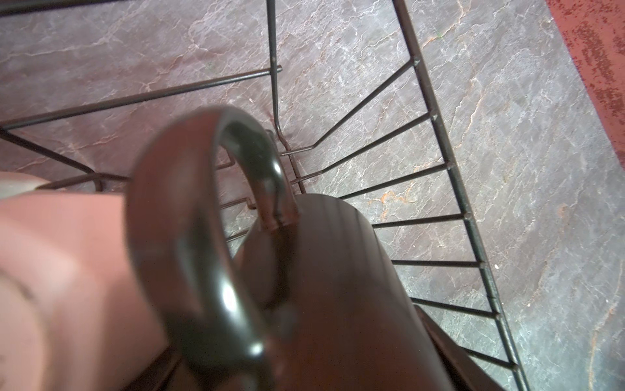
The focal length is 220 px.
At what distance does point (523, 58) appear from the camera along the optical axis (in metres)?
0.287

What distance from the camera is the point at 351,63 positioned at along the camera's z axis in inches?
8.91

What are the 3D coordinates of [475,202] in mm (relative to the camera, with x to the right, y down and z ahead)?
(192, 9, 254)

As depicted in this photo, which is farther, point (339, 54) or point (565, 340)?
point (565, 340)

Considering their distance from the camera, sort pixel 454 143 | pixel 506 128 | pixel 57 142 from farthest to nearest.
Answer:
pixel 506 128 > pixel 454 143 > pixel 57 142

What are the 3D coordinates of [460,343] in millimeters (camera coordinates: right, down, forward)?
(164, 152, 238)

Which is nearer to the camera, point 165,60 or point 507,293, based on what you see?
point 165,60

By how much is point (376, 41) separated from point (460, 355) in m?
0.262

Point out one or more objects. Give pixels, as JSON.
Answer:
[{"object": "black mug", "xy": [337, 287]}]

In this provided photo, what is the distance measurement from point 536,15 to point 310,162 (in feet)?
1.230

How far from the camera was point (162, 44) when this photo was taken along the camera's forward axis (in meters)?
0.186

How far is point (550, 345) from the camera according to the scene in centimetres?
26.8

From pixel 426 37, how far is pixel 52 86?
353mm

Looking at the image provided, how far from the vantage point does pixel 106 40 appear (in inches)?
6.95

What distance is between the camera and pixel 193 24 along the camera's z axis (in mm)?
193

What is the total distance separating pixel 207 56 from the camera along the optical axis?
19.4 centimetres

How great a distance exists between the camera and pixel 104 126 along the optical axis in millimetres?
173

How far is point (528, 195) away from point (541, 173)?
37 millimetres
